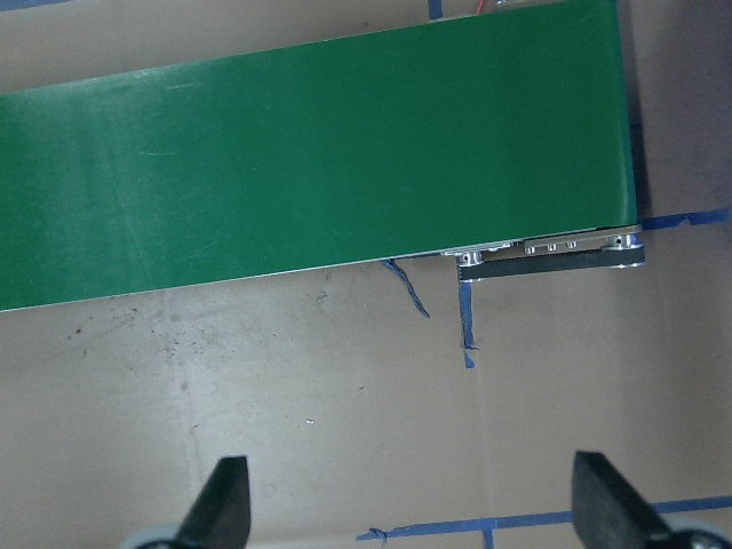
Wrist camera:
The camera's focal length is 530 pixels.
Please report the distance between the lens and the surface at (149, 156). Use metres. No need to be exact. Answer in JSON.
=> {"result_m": 0.37}
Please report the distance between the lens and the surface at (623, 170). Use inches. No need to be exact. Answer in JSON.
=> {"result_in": 14}
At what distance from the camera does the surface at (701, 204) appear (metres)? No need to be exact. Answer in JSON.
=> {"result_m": 0.42}
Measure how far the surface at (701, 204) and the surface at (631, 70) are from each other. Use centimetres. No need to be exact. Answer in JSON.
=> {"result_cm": 12}
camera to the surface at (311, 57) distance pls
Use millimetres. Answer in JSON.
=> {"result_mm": 354}
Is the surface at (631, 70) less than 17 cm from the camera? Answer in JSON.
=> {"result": false}
